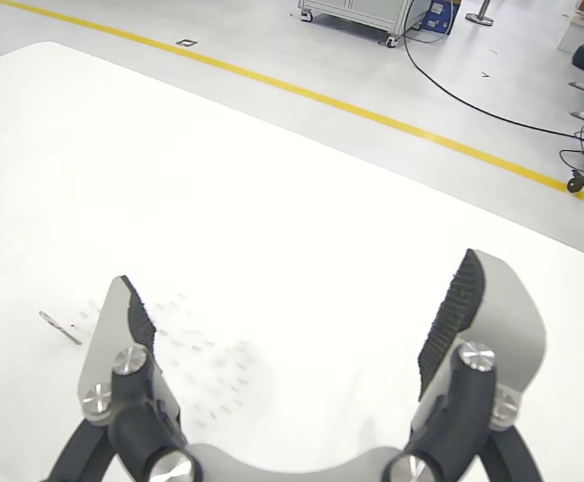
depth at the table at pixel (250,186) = 0.363 meters.
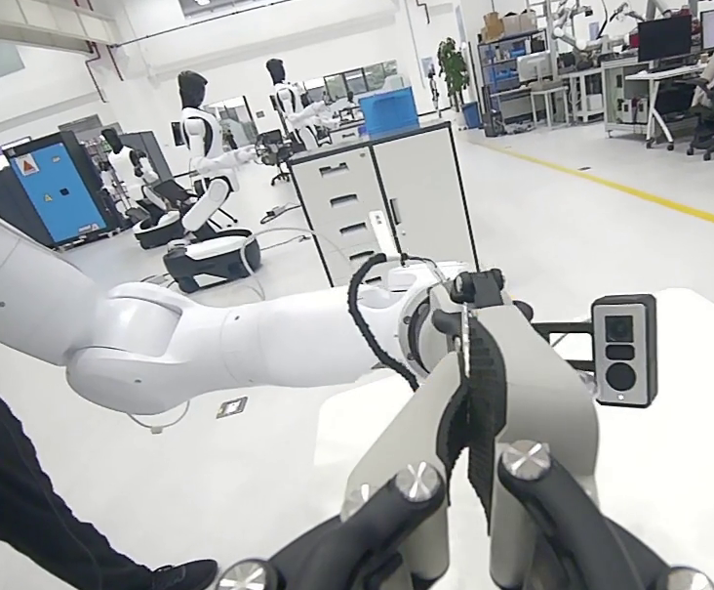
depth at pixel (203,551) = 1.484 meters.
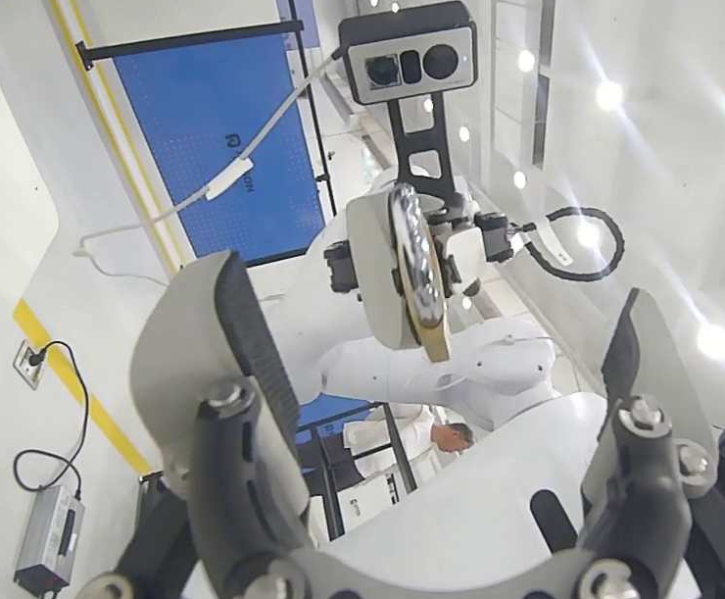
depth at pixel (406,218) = 0.173 meters.
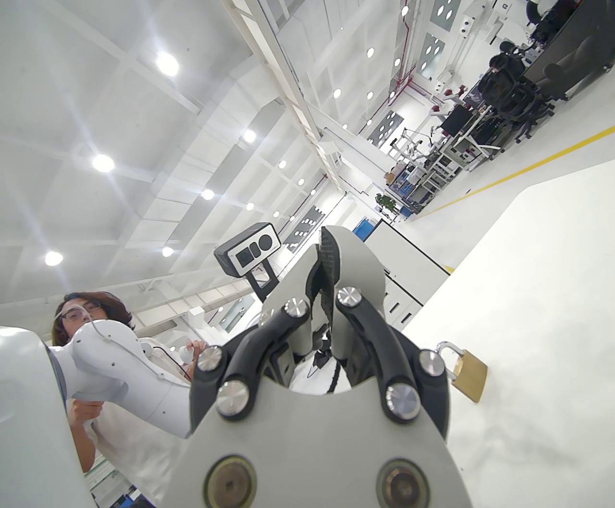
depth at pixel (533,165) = 2.315 meters.
